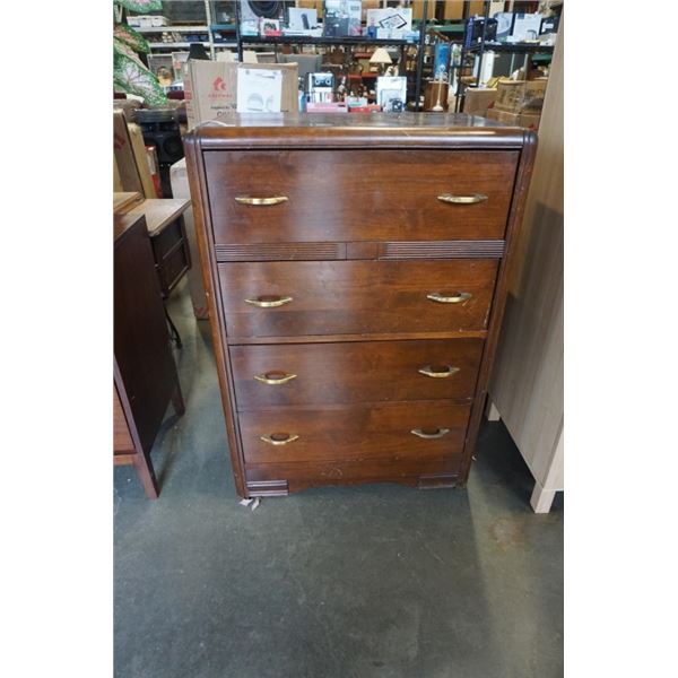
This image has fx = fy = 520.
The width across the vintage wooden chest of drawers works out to 81 cm.
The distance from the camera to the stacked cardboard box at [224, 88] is 218 cm.
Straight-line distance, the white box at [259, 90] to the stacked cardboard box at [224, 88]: 26 cm.
